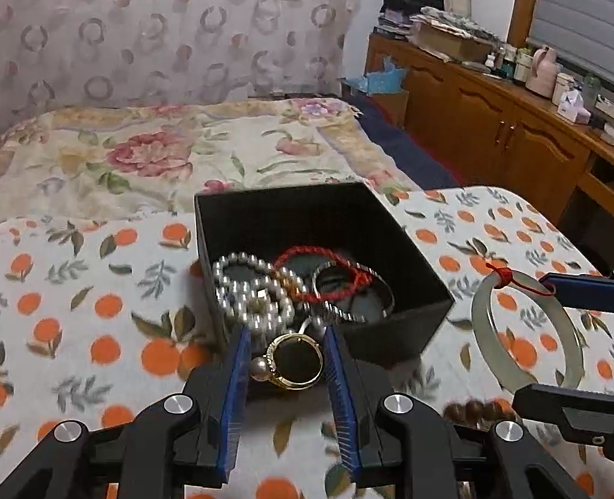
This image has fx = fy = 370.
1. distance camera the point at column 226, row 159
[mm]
992mm
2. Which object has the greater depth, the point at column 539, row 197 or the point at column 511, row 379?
The point at column 539, row 197
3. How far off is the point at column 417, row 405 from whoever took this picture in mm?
80mm
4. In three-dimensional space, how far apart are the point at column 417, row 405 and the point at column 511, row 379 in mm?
71mm
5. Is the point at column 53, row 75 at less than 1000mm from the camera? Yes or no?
No
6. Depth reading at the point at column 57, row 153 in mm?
876mm
